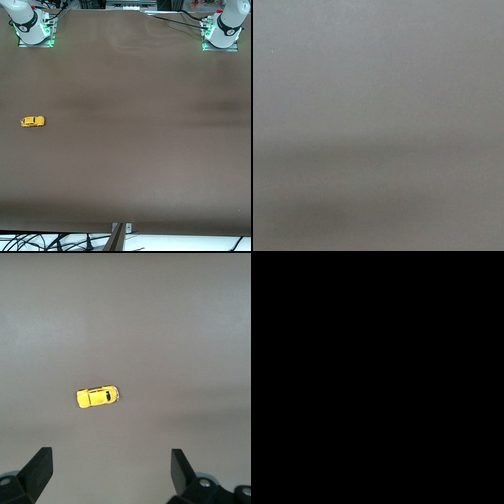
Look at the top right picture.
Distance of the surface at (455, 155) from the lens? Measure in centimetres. 61.3 cm.
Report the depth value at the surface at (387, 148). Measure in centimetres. 60.2 cm.
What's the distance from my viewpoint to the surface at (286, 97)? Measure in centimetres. 57.7 cm.
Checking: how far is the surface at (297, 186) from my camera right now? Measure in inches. 23.6 in.
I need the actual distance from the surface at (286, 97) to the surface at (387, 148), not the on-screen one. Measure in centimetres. 15.4 cm.
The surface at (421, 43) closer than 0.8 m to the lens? Yes.
